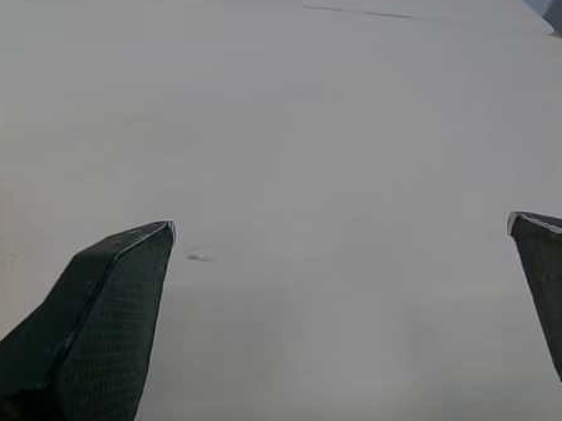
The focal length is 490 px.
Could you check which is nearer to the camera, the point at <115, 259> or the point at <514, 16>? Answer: Of the point at <115, 259> and the point at <514, 16>, the lower depth value goes to the point at <115, 259>.
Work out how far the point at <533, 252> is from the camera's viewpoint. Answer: The estimated depth of the point at <533, 252> from the camera is 9.4 cm.
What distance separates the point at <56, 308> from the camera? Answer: The point at <56, 308> has a depth from the camera of 6.7 cm.
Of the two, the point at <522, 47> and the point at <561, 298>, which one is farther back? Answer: Of the point at <522, 47> and the point at <561, 298>, the camera is farther from the point at <522, 47>.
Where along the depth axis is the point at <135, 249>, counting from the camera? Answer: Relative to the camera, the point at <135, 249> sits at a depth of 8.3 cm.
